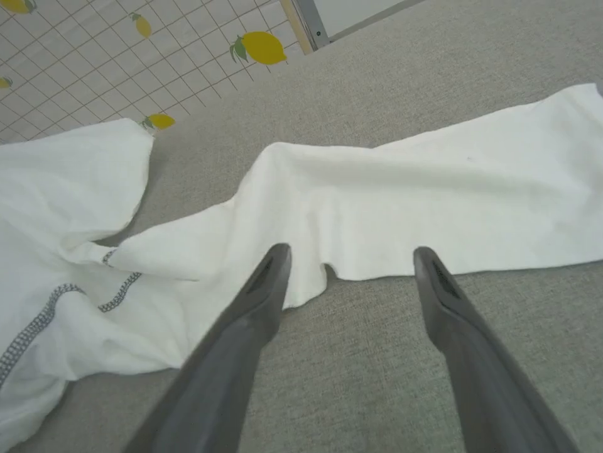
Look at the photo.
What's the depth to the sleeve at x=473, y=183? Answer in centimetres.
Maybe 15.6 centimetres.

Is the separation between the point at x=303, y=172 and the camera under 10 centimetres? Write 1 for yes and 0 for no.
0

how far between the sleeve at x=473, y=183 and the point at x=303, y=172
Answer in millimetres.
Close to 97 millimetres.

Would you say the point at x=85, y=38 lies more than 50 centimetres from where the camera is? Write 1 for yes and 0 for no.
1

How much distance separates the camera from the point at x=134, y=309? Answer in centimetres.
It's about 20.4 centimetres away.

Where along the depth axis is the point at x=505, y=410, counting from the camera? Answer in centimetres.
About 5.6 centimetres from the camera.

